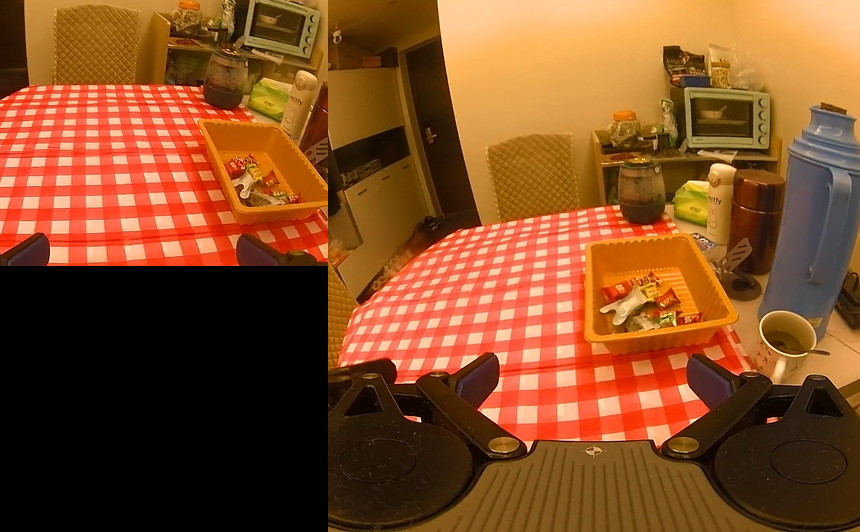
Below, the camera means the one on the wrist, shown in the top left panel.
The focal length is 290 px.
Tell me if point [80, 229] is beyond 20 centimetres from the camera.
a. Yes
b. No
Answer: a
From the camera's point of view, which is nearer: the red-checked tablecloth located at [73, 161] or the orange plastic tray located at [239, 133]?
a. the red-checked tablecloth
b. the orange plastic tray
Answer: a
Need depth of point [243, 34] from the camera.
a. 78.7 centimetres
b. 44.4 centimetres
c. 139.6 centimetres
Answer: c
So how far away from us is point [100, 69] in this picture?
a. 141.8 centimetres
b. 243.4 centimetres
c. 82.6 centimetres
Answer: a
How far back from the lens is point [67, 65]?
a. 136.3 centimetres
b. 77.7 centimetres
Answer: a
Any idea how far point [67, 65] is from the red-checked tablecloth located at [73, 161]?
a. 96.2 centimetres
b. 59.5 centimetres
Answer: a
